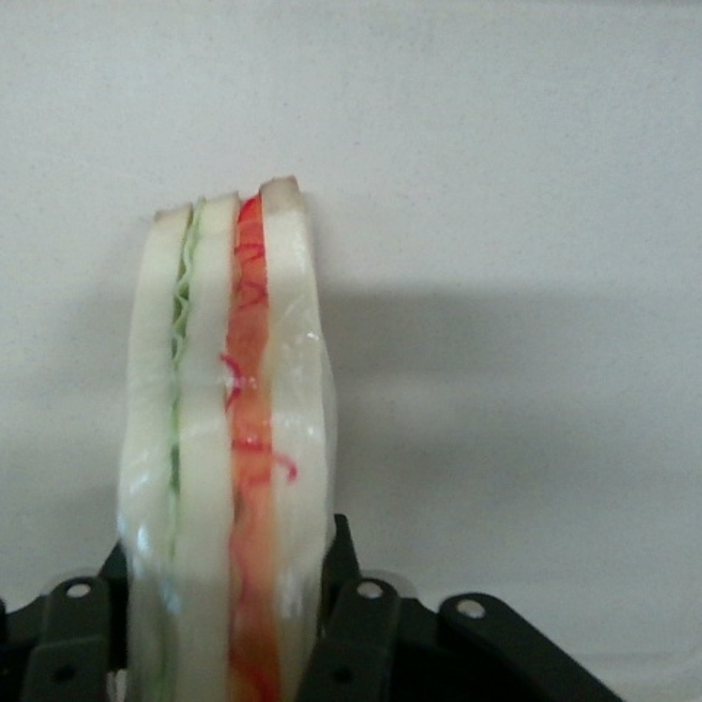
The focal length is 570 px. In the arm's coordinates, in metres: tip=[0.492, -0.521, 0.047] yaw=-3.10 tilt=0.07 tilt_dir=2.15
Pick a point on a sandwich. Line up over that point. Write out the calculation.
Sandwich: pixel (231, 439)
Spot straight below the gripper: (242, 540)
Offset right in the image ≈ 0.000 m
Offset up in the image ≈ 0.044 m
Image right, in the arm's axes = (cos(yaw), sin(yaw)) = (cos(-3.10), sin(-3.10)) = (-0.999, -0.042)
Image up, in the arm's axes = (-sin(yaw), cos(yaw)) = (0.042, -0.999)
Move = offset right * image right + offset up * image up = 0.000 * (-0.999, -0.042) + 0.044 * (0.042, -0.999) = (0.002, -0.044) m
Goal = tip + move = (0.492, -0.521) + (0.002, -0.044) = (0.494, -0.565) m
Length of the move = sqrt(0.002^2 + (-0.044)^2) = 0.044 m
Lined up to begin with (within 0.02 m)? 0.044 >= 0.02, so no
